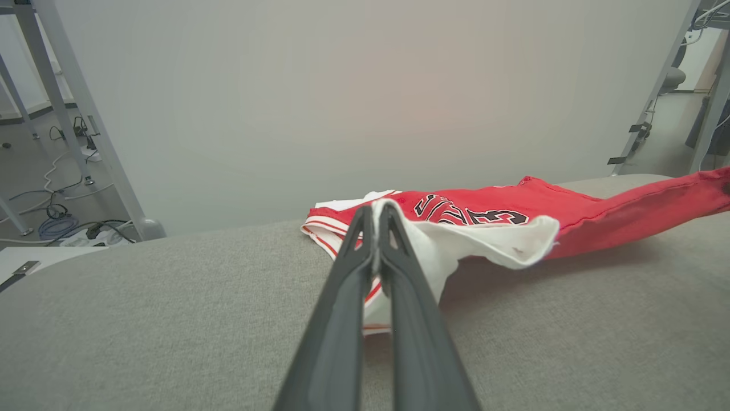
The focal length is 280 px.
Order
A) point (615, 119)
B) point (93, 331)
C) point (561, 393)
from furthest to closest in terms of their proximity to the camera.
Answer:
point (615, 119), point (93, 331), point (561, 393)

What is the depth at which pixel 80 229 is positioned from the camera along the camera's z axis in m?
0.93

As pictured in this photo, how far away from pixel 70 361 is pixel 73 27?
461mm

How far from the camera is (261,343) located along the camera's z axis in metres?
0.21

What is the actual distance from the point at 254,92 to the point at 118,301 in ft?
1.18

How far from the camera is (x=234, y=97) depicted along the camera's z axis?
0.47m

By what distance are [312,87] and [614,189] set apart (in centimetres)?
54.8

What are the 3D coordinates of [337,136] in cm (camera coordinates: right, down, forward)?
(-5.4, -11.6, 54.8)

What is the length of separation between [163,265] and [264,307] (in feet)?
0.46

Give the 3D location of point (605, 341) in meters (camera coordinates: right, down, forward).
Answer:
(0.193, 0.117, 0.212)

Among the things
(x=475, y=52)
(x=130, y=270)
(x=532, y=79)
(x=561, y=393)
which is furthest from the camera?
(x=532, y=79)

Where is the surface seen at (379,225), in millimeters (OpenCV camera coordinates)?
(5, 10, 94)

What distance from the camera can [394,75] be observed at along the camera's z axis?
0.51 metres

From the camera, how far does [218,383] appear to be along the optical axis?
18.8 cm

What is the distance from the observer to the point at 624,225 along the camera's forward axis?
0.26 meters

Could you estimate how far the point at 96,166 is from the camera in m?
1.33

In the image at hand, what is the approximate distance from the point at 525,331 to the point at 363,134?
43.0cm

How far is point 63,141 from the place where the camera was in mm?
1629

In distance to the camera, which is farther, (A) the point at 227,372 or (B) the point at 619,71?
(B) the point at 619,71

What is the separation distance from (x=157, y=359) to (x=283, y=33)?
451mm

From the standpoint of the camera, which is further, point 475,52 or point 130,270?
point 475,52

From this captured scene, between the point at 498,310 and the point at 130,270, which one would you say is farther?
the point at 130,270

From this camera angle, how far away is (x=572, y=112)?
24.75 inches
